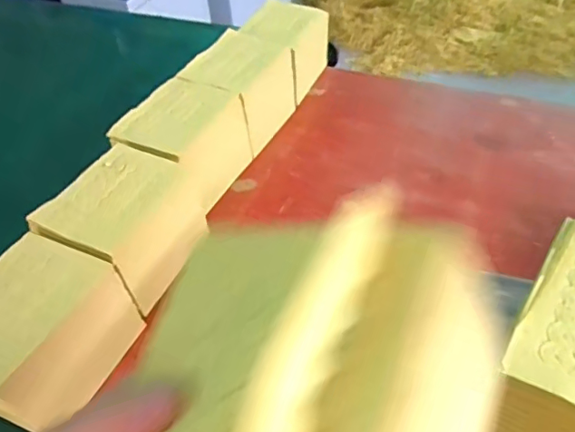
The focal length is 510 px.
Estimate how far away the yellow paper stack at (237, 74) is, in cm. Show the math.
Endpoints: (212, 45), (285, 122)
True span ≈ 17.7 cm
Apparent span = √((285 - 212)² + (122 - 45)²) = 106 px
Distance from the camera = focal length · true span / apparent span = 510 · 17.7 / 106 = 85.2 cm
